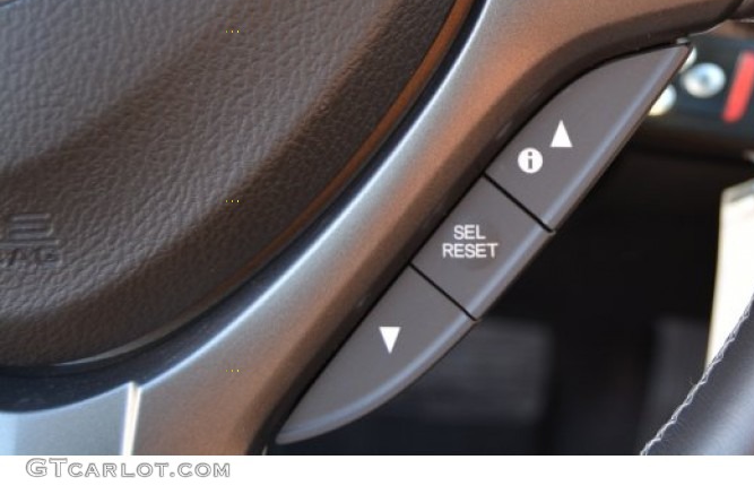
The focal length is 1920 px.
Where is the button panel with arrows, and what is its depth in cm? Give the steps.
Location: (486, 241)
Edge pixels: (292, 442), (681, 46)
Size in pixels = sqrt((681 - 292)**2 + (442 - 46)**2) = 555 px
Physical size ~ 12.0 cm
Distance from the camera = focal length * physical size / size in pixels = 1920 * 12.0 / 555 = 41.5 cm
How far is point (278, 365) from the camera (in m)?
0.410
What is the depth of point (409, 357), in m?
0.417
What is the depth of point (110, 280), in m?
0.411
